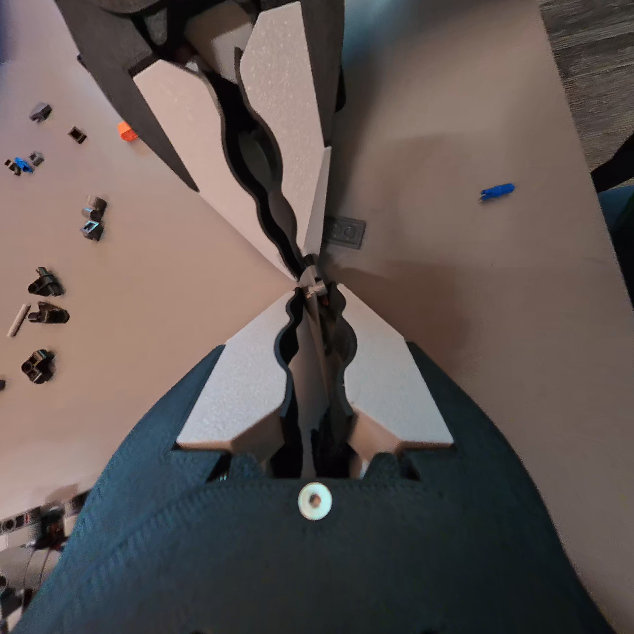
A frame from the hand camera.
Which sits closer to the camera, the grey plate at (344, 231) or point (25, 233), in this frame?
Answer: the grey plate at (344, 231)
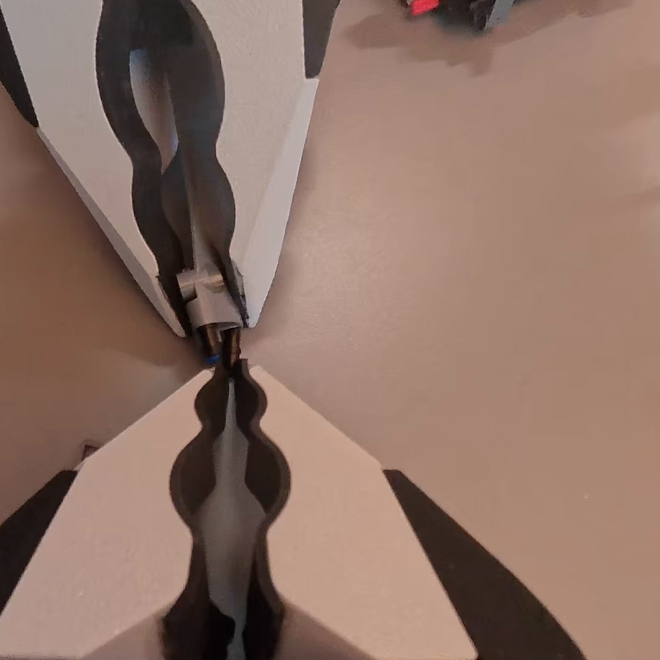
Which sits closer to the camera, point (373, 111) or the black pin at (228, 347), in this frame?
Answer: the black pin at (228, 347)
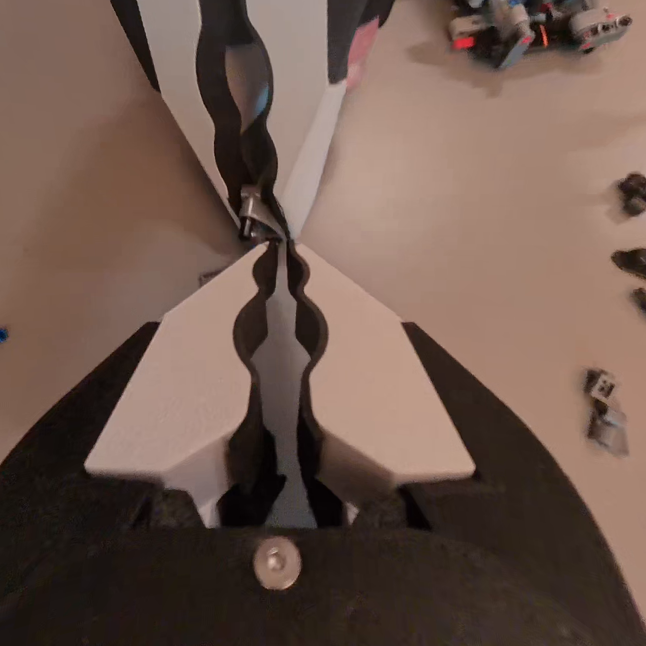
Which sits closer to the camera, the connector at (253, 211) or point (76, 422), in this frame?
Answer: point (76, 422)
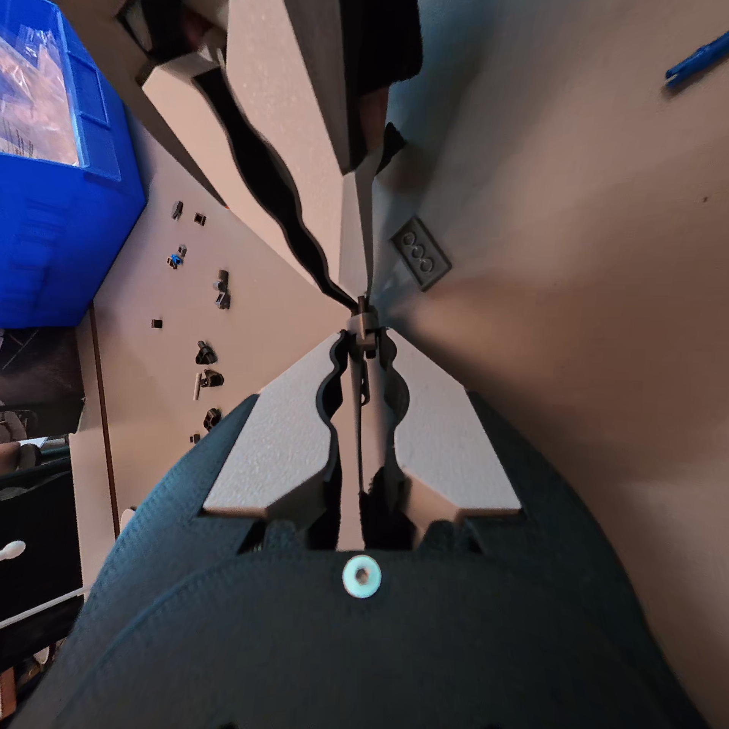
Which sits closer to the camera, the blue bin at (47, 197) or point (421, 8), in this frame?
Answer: point (421, 8)
